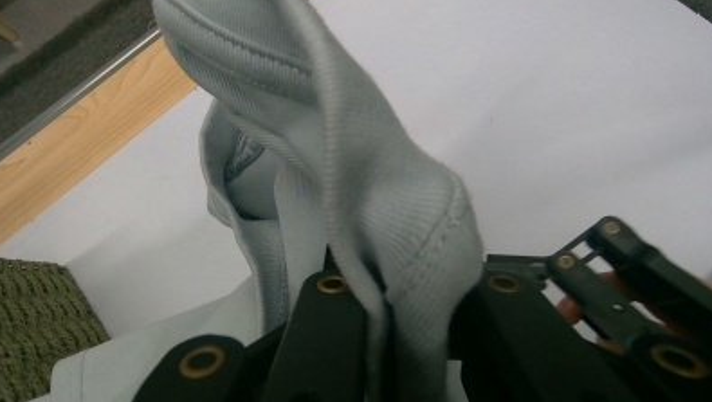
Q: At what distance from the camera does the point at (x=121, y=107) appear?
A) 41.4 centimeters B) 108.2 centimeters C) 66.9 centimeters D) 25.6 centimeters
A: A) 41.4 centimeters
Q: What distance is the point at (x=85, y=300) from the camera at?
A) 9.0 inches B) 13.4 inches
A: B) 13.4 inches
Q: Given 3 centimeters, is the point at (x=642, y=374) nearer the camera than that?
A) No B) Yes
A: A) No
